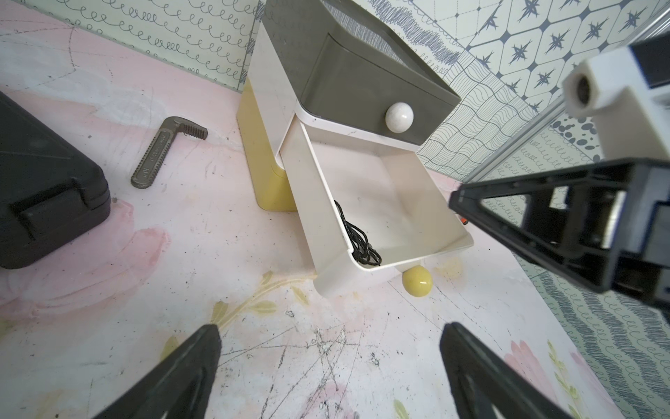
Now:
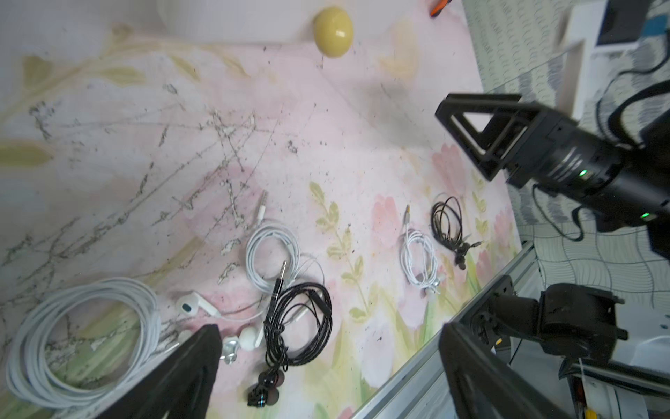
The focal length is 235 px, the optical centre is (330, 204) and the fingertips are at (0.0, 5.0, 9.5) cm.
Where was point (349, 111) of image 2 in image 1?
[416, 316]
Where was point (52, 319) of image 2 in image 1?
out of view
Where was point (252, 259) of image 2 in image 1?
out of view
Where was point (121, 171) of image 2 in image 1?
[251, 395]
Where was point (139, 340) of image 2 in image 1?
out of view
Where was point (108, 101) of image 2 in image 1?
[252, 330]
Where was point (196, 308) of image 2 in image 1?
out of view
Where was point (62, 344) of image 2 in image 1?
out of view
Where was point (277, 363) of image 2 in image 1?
out of view
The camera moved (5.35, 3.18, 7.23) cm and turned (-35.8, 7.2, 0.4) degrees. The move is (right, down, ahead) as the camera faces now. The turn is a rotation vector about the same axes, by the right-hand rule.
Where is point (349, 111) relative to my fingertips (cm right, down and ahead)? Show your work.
In image 1: (416, 316)
Lens distortion: small, but non-square pixels can throw off triangulation
Depth ≈ 30.5 cm
Right of the camera ≈ 2.5 cm
Down from the camera ≈ -11.2 cm
Offset = (right, down, depth) - fingertips = (2.5, -11.2, 30.5) - (0.0, 5.0, 9.5) = (2.5, -16.2, 21.0) cm
Is that point where the fingertips would close? no
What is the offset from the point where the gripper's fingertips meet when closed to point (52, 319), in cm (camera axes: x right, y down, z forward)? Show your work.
In image 1: out of view, so can't triangulate
Depth ≈ 13.5 cm
Right of the camera ≈ -16.0 cm
Down from the camera ≈ 6.2 cm
Offset = (right, down, depth) - fingertips = (-16.0, 6.2, 13.5) - (0.0, 5.0, 9.5) = (-16.0, 1.2, 4.0) cm
Is that point where the fingertips would close? no
